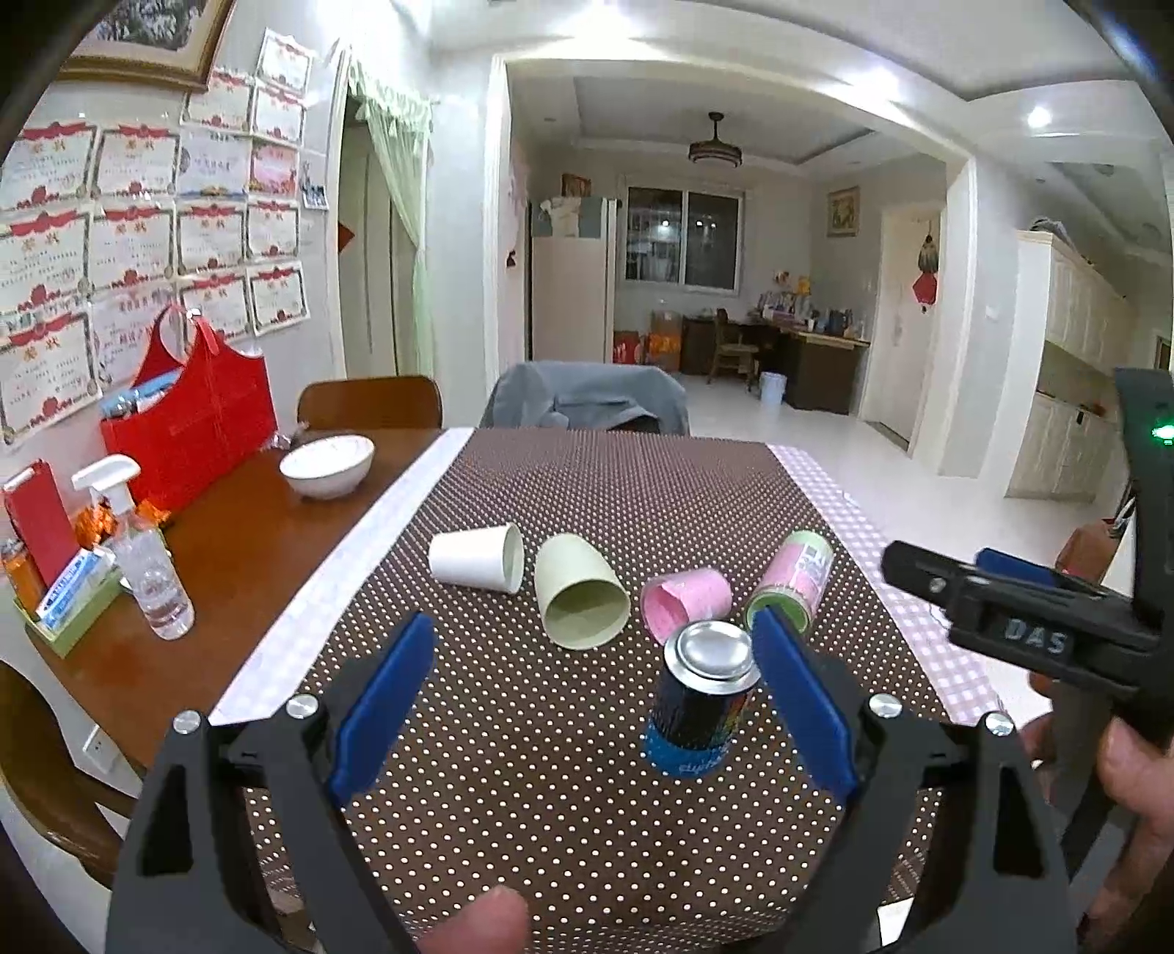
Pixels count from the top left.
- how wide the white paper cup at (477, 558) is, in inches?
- 2.5 in
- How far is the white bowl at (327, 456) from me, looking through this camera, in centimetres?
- 69.8 cm
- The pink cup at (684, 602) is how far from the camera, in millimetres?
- 380 mm
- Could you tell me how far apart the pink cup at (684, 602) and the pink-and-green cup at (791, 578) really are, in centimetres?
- 10.9 cm
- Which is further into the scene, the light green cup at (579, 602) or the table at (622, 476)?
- the table
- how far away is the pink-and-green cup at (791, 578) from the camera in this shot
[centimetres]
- 39.2 cm
